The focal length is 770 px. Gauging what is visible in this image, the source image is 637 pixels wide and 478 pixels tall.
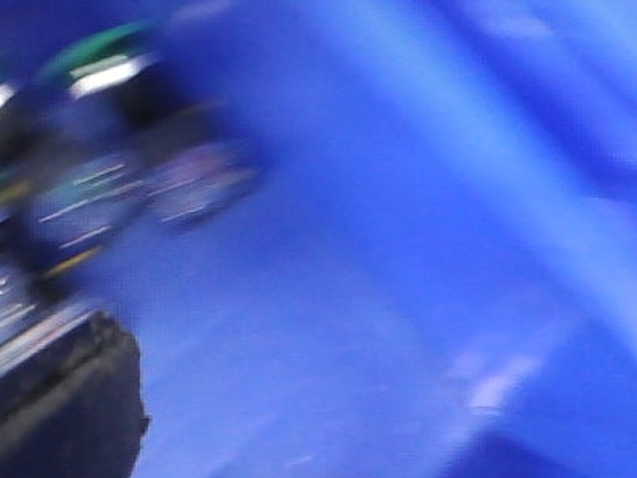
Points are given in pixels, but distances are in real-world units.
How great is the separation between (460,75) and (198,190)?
0.450 ft

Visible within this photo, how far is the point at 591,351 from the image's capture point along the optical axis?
0.190 m

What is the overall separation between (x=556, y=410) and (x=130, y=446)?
6.44 inches

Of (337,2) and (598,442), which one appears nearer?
(337,2)

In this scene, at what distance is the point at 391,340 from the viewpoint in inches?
12.49

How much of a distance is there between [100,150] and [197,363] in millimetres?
88

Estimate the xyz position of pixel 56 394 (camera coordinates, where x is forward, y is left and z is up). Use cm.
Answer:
(9.5, 3.0, -1.8)

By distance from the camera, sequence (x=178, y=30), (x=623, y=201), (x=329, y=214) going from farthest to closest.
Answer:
1. (x=329, y=214)
2. (x=178, y=30)
3. (x=623, y=201)

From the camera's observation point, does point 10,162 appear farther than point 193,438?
No

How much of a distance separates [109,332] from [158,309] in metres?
0.195

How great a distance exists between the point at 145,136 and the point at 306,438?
13.0 cm

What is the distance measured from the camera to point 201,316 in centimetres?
30.5

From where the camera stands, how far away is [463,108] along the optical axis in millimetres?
177

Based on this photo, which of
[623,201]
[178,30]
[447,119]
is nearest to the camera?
[447,119]

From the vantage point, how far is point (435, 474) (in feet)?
1.029

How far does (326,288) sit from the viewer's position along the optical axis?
0.316m

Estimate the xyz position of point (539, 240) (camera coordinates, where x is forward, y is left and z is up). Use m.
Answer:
(0.174, -0.051, 0.000)

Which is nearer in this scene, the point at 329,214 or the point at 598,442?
the point at 598,442

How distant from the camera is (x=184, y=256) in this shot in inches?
12.04

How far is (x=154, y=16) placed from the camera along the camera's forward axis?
26.9 cm

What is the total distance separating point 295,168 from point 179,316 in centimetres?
7.4

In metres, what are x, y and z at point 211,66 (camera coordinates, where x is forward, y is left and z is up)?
(0.263, 0.036, 0.059)

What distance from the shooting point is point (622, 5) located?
19.1 centimetres
